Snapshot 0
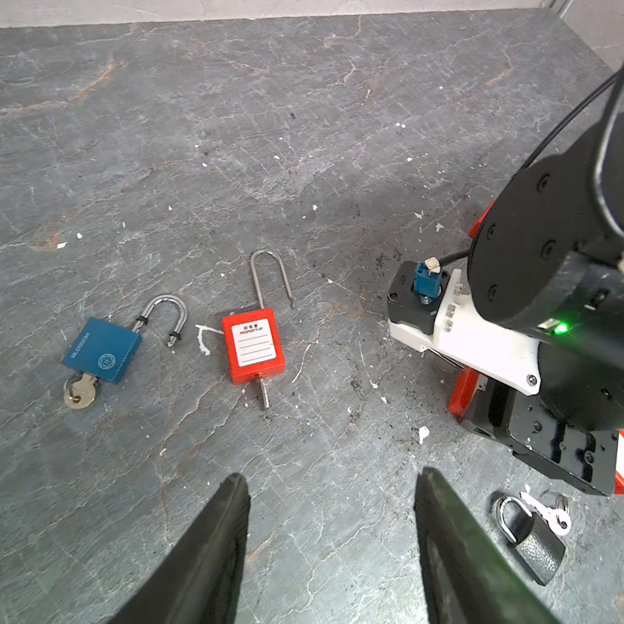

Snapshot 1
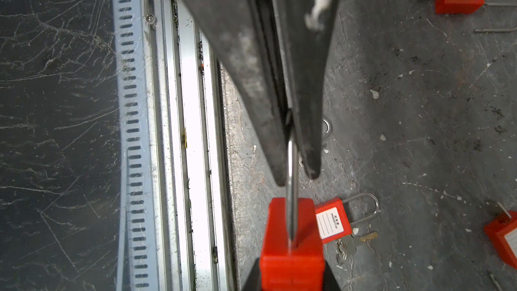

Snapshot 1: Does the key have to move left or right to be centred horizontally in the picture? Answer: Left.
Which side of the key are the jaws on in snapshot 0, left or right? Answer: Left.
